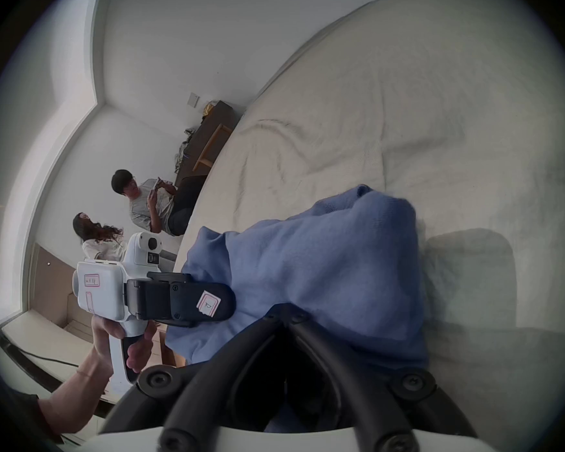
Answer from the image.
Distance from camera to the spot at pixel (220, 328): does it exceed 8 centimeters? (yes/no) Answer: Yes.
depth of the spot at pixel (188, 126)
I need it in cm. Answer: 173.8 centimeters.
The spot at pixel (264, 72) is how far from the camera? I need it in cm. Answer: 106.0 centimeters.
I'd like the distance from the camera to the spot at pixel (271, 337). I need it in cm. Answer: 7.3 centimeters.
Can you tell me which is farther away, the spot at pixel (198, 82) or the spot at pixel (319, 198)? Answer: The spot at pixel (198, 82).
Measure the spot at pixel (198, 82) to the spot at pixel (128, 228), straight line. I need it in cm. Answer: 166.1 centimeters.
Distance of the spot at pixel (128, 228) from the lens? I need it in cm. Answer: 159.4 centimeters.
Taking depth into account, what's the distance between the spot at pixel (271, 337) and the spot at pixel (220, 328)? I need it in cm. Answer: 9.4 centimeters.
